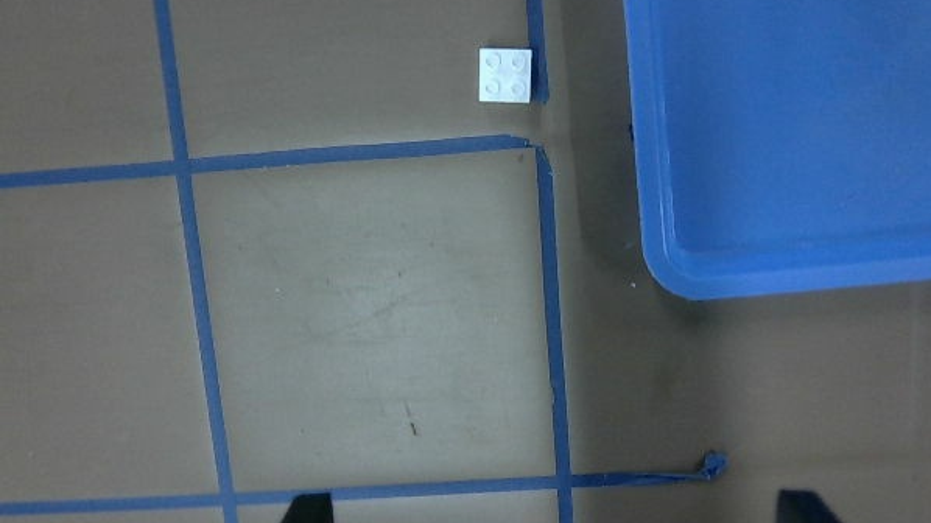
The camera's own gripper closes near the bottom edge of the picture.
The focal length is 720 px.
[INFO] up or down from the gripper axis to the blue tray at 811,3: up
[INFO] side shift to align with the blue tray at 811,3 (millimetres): right by 178
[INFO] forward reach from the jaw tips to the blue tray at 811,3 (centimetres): 31.2
